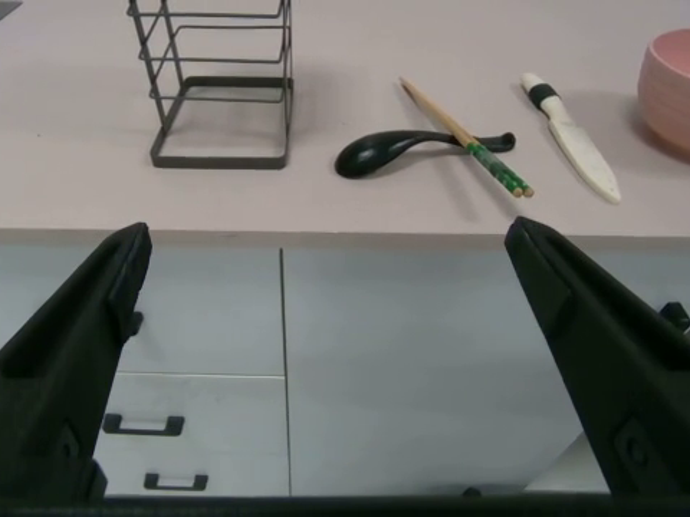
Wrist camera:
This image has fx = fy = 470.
Measured from the camera, the white cabinet fronts at (x=416, y=359) is 493mm away.
Measured from the camera, the surface at (x=25, y=217) is 337mm away.
Measured from the camera, the surface at (x=508, y=98) is 512mm away.
Measured from the camera, the surface at (x=411, y=124) is 462mm away.
